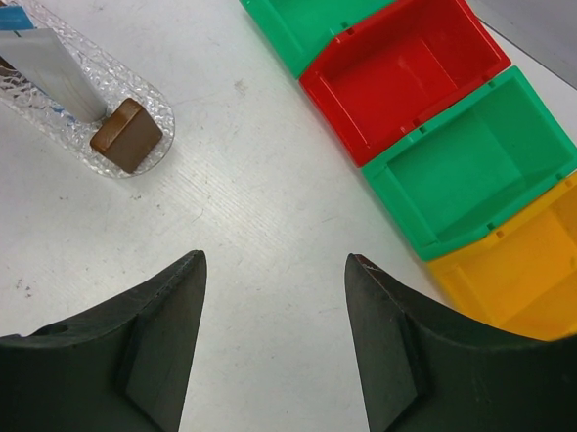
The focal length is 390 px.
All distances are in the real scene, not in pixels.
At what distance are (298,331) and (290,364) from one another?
0.113 ft

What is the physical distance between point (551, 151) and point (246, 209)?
0.33m

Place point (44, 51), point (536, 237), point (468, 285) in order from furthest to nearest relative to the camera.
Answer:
point (536, 237)
point (468, 285)
point (44, 51)

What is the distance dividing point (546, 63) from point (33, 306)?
2.214ft

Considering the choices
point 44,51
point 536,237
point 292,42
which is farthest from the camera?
point 536,237

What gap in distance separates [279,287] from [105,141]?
0.744 ft

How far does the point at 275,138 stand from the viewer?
44.3cm

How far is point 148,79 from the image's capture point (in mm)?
442

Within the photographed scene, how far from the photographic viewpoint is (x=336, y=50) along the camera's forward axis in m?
0.39

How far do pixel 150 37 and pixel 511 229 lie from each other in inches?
17.50

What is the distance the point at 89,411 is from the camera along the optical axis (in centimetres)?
6.2

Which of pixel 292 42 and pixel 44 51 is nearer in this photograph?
pixel 44 51

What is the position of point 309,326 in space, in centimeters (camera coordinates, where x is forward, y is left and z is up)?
(41.6, -2.3, -12.0)

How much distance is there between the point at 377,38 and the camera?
1.387ft

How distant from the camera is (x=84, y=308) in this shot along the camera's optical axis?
402mm

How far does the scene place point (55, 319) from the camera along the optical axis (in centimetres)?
39.9

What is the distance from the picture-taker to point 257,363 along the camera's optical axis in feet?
1.34

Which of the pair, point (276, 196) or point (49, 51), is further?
point (276, 196)

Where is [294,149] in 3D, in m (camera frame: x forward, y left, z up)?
(0.443, -0.007, 0.077)

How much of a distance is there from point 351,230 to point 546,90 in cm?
30.5

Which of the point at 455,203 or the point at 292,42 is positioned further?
the point at 455,203

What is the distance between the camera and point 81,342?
0.202 ft

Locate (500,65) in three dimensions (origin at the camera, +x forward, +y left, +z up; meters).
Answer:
(0.387, -0.213, 0.151)
